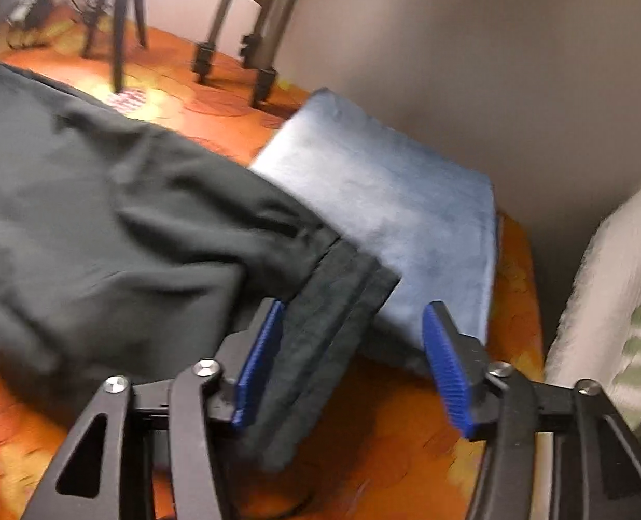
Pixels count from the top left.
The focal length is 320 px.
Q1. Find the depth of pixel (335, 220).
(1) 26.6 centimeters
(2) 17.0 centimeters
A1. (1)

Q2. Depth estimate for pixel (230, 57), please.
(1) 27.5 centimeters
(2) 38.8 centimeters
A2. (2)

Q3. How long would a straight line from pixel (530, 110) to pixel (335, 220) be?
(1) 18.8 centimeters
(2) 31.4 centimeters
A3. (2)

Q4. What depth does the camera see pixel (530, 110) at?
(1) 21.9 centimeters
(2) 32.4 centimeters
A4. (2)

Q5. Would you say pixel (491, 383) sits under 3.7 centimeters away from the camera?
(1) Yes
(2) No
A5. (2)

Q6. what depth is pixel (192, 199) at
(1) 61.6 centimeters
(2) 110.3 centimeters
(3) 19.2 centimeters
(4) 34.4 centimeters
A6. (3)

